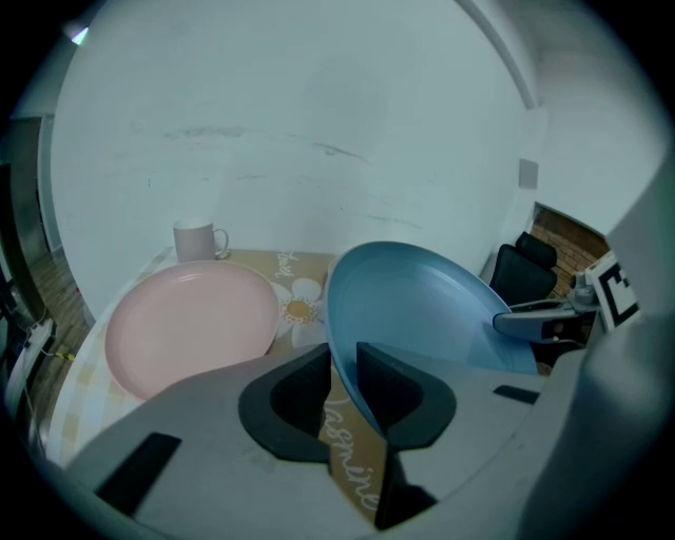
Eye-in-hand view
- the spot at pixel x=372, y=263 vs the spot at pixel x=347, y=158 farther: The spot at pixel x=347, y=158
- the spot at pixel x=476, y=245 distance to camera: 82 cm
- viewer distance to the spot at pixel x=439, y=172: 47 cm
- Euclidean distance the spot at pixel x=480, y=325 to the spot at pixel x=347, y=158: 44 cm
